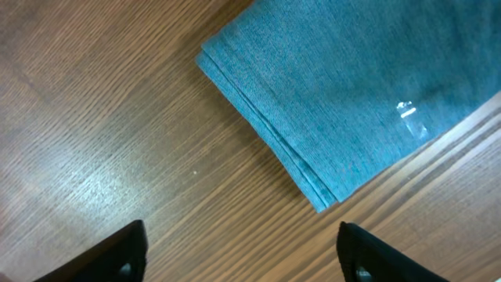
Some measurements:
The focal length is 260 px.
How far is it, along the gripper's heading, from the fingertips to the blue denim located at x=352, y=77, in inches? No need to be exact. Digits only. 5
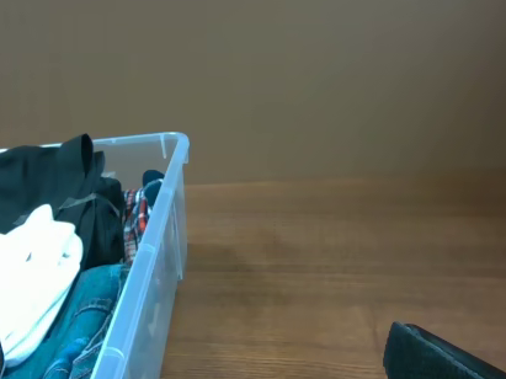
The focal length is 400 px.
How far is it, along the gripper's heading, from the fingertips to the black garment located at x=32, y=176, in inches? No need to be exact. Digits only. 12
